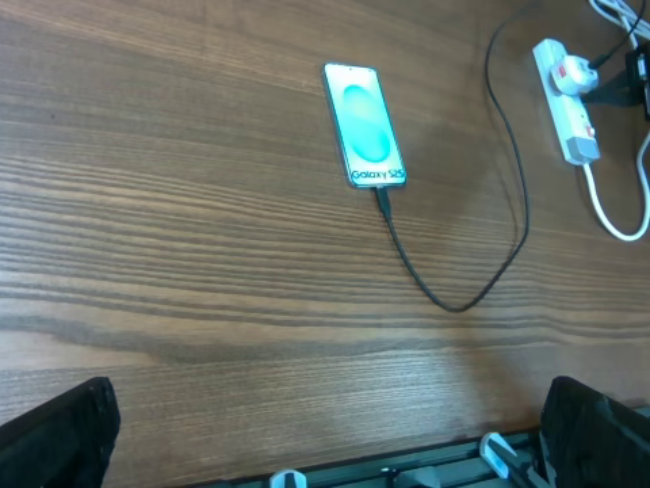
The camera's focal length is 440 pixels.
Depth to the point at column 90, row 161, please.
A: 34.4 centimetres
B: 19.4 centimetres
A

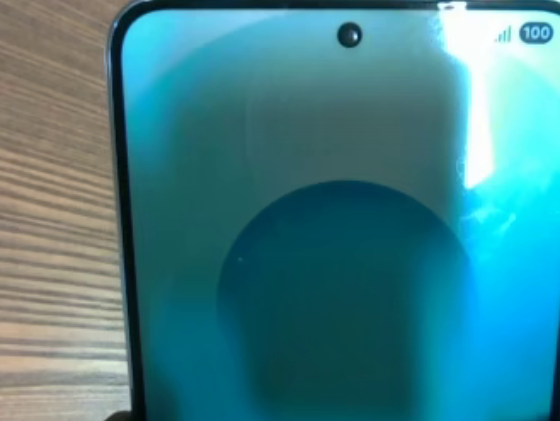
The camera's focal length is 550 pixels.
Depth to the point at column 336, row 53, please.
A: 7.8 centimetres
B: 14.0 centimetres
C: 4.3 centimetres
A

